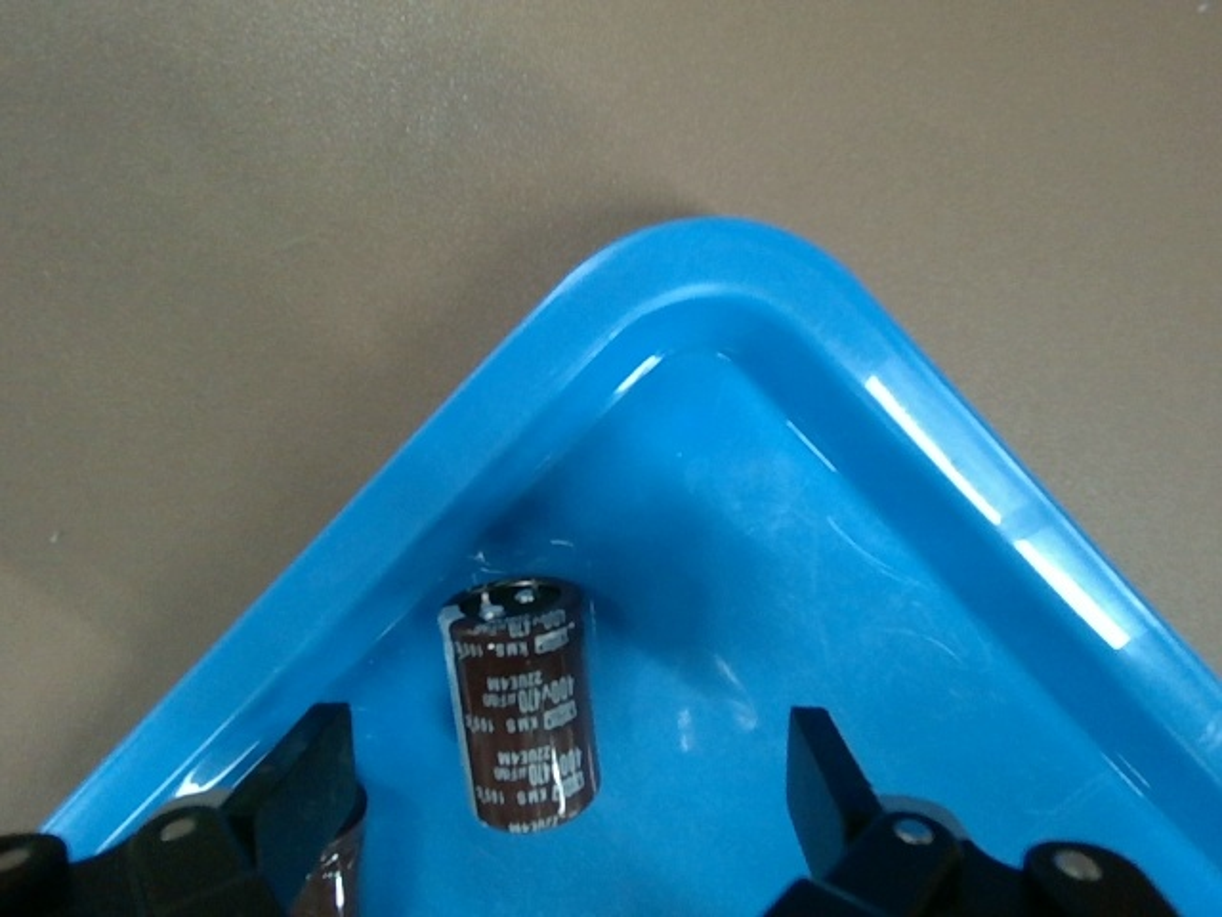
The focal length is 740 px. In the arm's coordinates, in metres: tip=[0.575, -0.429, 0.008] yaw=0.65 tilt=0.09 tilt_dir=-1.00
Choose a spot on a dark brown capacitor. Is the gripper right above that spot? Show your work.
Dark brown capacitor: pixel (518, 709)
Spot straight below the gripper: (570, 746)
Error right in the image ≈ -0.009 m
Error up in the image ≈ 0.018 m
Image right, in the arm's axes = (cos(yaw), sin(yaw)) = (cos(0.65), sin(0.65)) = (0.796, 0.605)
Image up, in the arm's axes = (-sin(yaw), cos(yaw)) = (-0.605, 0.796)
Move = error right * image right + error up * image up = -0.009 * (0.796, 0.605) + 0.018 * (-0.605, 0.796) = (-0.018, 0.009) m
New position = tip + move = (0.575, -0.429) + (-0.018, 0.009) = (0.557, -0.420) m
Length of the move = sqrt((-0.018)^2 + 0.009^2) = 0.02012 m
Lined up (within 0.02 m)? 0.02012 >= 0.02, so no
